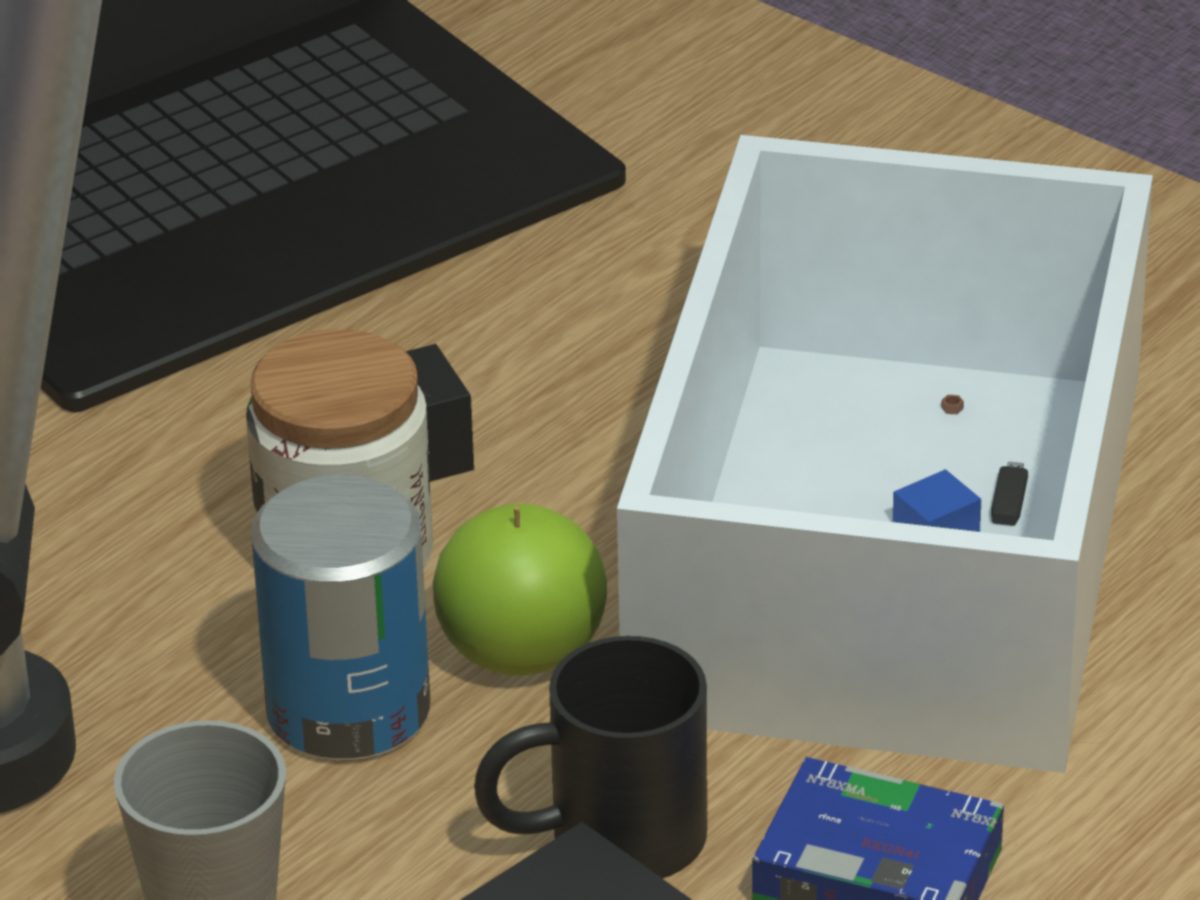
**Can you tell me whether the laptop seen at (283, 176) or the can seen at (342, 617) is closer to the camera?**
can

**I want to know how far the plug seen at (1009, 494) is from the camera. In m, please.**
2.08

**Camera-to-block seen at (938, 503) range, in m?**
2.05

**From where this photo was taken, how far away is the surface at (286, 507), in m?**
1.92

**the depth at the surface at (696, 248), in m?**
2.26

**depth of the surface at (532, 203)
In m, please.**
2.28

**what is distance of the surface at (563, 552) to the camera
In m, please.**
1.96

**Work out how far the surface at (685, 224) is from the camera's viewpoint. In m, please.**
2.28

